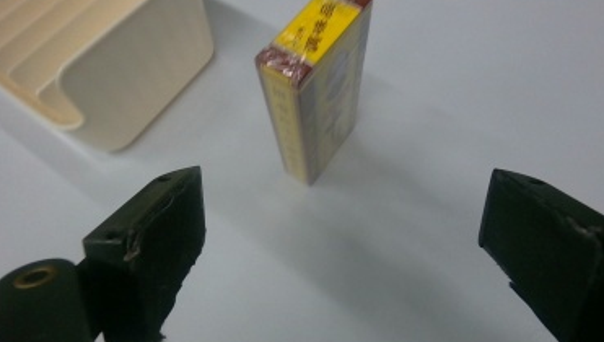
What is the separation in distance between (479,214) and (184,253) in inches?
8.19

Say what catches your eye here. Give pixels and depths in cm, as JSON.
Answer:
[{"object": "small yellow box", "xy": [313, 80], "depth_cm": 15.1}]

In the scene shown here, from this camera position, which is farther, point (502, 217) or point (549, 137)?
point (549, 137)

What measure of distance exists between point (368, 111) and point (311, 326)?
157 millimetres

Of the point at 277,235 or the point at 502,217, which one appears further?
the point at 277,235

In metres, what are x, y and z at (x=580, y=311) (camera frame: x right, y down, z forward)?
(0.052, 0.026, 0.065)

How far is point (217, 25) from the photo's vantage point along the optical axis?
1.045 feet

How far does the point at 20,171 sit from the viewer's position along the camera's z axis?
27.7 cm

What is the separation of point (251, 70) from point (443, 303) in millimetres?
223

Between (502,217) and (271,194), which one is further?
(271,194)

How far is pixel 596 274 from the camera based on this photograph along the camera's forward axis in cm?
6.1

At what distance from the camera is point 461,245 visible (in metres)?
0.226

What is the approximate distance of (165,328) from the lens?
8.71 inches

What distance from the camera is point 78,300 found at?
56 mm

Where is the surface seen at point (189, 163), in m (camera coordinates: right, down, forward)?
(-0.084, -0.005, 0.265)

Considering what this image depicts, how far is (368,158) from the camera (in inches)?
10.02

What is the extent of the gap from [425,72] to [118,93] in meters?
0.225

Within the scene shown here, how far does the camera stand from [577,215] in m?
0.068
